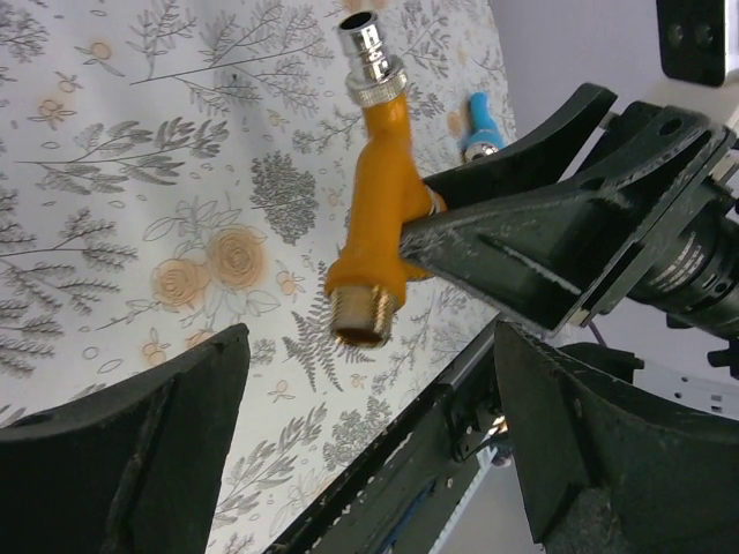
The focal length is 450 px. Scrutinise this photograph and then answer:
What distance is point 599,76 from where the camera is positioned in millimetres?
599

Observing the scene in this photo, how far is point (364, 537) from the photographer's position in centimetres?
35.0

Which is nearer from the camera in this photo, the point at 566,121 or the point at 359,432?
the point at 566,121

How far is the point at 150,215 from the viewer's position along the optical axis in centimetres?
24.0

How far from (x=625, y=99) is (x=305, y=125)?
0.48 meters

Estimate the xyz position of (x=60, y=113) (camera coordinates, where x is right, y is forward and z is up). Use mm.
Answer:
(-148, 210, 77)

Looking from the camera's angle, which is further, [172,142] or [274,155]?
[274,155]

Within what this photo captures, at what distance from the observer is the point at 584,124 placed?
21.8 centimetres

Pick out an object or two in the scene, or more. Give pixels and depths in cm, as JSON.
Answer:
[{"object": "orange faucet", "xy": [375, 196], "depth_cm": 15.8}, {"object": "blue faucet", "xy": [476, 119], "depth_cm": 51.7}]

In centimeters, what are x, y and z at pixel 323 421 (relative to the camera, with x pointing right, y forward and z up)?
(-3.8, 32.9, -10.4)

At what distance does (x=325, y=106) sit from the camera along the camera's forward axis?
0.34 metres

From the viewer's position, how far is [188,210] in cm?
25.7

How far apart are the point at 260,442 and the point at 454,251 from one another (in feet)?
0.61

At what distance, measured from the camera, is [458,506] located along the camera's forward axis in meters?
0.46

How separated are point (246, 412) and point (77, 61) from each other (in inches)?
8.19

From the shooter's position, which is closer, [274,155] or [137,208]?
[137,208]

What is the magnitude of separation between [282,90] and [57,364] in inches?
8.55

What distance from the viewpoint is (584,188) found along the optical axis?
176 mm
